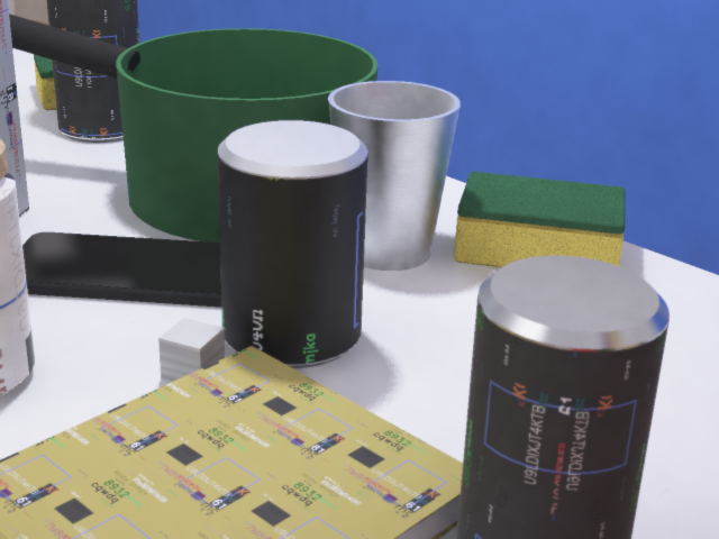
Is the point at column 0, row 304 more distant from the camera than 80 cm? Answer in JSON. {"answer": false}
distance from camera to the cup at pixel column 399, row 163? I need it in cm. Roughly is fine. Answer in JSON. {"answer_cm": 64}
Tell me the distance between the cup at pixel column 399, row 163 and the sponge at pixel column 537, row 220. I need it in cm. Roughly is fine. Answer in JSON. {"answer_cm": 9}
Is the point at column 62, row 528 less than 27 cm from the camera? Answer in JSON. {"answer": false}
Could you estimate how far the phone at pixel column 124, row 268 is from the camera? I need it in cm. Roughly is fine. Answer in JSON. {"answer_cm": 65}
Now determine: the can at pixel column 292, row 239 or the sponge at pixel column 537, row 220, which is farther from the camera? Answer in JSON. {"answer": "sponge"}
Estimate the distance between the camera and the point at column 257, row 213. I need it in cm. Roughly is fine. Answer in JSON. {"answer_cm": 53}
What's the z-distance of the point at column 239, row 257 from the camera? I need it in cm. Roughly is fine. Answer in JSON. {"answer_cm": 55}
